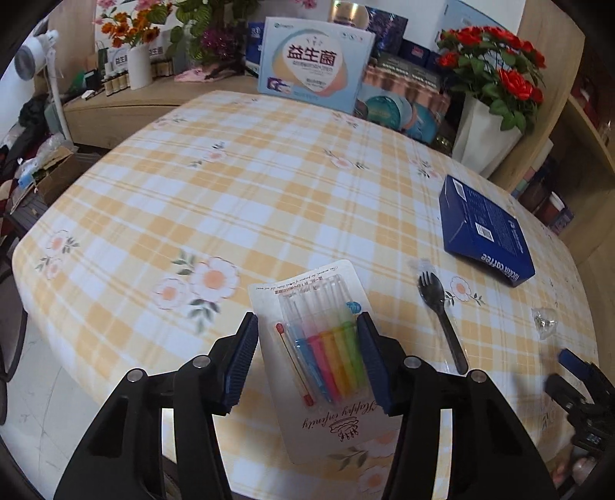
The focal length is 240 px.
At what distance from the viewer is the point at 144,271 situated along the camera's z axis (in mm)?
164

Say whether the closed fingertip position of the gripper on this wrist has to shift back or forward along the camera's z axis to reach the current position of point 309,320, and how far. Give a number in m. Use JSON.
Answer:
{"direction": "forward", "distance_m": 0.037}

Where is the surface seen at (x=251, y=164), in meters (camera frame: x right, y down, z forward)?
(-0.066, -0.111, 0.268)

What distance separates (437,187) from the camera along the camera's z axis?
1.058ft

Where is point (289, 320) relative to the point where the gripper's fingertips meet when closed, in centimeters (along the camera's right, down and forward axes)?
(-1.1, 1.2, 3.6)

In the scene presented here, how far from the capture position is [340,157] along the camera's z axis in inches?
12.21

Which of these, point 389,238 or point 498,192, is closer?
point 389,238

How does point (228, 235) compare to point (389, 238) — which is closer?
point (228, 235)

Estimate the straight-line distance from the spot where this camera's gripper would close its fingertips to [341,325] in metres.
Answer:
0.05

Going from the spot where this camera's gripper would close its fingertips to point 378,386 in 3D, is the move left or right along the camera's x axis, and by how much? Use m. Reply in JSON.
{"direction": "right", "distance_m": 0.029}

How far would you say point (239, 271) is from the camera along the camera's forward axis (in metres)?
0.18

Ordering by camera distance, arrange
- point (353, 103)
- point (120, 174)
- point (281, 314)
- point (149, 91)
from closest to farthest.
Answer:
point (281, 314) → point (120, 174) → point (353, 103) → point (149, 91)

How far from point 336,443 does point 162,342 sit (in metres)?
0.14

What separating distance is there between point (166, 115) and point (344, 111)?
1.380ft

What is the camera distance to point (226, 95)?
1.389ft

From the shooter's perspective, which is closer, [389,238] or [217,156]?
[389,238]

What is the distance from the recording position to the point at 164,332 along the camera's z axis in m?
0.14

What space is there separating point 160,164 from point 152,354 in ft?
0.77

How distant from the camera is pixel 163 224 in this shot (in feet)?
0.64

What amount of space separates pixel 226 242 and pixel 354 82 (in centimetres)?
51.3

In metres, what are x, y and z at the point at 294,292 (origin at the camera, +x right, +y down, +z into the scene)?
(-0.009, 0.028, 0.180)

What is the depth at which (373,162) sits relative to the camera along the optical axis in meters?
0.32

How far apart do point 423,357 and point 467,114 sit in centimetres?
56.2

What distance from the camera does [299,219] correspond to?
22.6 cm

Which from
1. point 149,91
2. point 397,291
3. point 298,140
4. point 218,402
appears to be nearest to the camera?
point 218,402

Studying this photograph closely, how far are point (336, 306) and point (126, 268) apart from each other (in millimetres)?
182

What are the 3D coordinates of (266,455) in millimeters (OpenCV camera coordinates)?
(-24, 125, 108)
